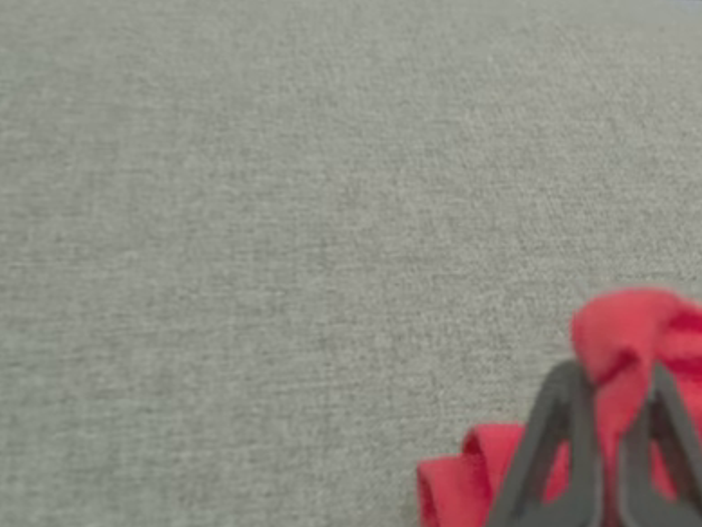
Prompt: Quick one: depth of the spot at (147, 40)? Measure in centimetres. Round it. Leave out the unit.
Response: 29

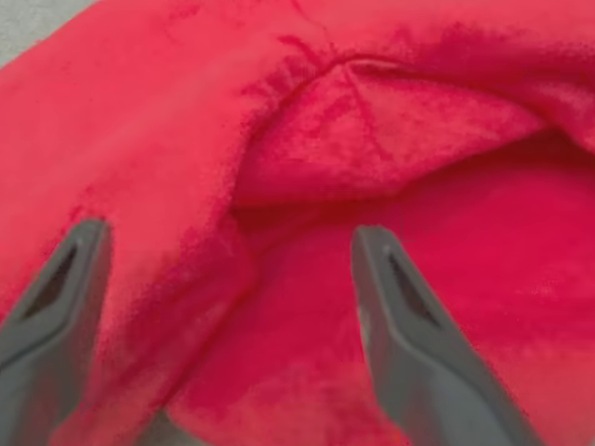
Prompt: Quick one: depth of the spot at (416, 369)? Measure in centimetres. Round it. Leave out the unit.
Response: 8

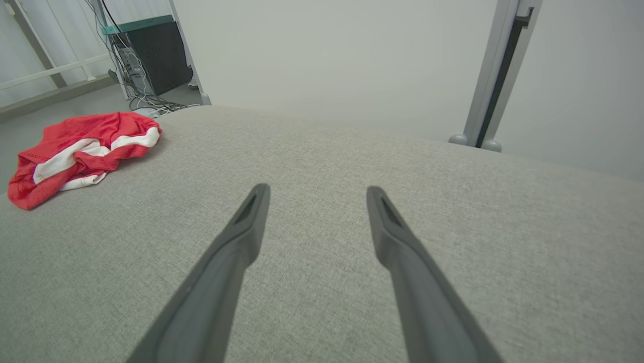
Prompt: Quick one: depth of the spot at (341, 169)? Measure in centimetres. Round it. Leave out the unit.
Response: 28

